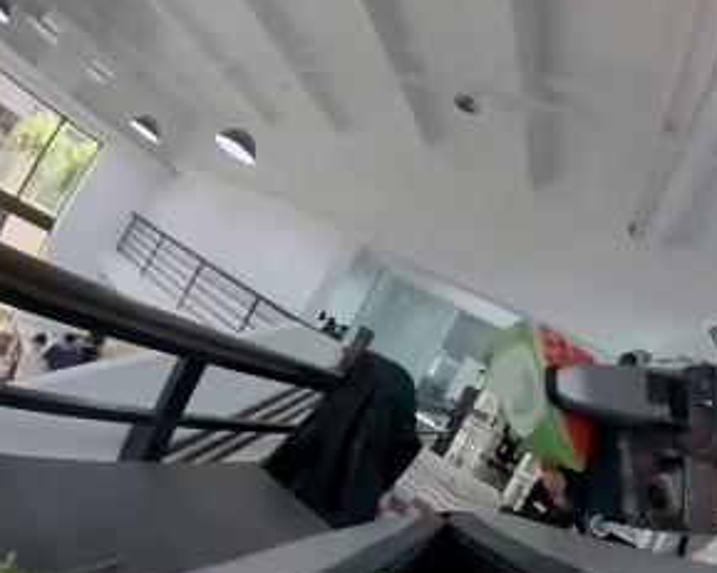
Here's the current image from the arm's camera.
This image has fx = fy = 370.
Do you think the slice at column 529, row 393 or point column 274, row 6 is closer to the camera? the slice at column 529, row 393
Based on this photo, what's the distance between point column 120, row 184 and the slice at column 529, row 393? 23.7 feet
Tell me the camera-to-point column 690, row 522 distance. 0.5 feet
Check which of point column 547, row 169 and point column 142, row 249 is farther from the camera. point column 142, row 249
